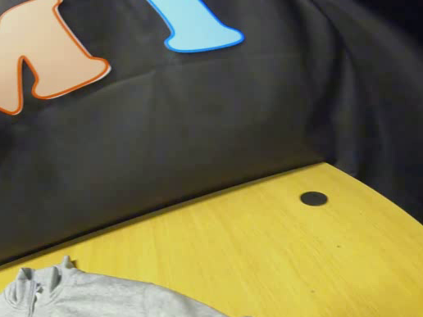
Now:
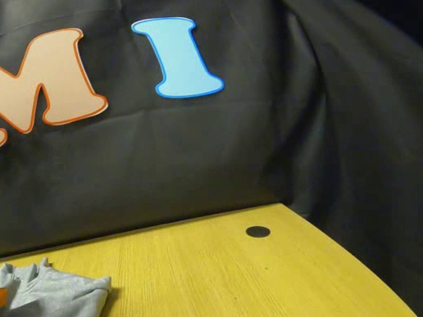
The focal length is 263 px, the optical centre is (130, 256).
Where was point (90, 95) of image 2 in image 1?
[86, 59]
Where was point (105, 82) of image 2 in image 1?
[101, 43]
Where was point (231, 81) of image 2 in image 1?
[250, 33]
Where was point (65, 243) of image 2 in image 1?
[86, 233]
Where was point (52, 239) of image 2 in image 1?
[70, 231]
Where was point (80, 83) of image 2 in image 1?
[71, 48]
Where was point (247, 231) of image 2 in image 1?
[301, 198]
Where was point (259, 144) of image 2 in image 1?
[293, 98]
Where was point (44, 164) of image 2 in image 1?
[45, 146]
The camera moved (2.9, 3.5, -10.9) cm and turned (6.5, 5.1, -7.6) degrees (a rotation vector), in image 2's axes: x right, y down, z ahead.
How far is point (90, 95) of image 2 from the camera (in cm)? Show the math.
Match in image 1: (86, 59)
Lens distortion: too large to triangulate
Estimated depth ≈ 51.0 cm
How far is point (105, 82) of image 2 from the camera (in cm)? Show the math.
Match in image 1: (101, 43)
Lens distortion: too large to triangulate
Estimated depth ≈ 49.6 cm
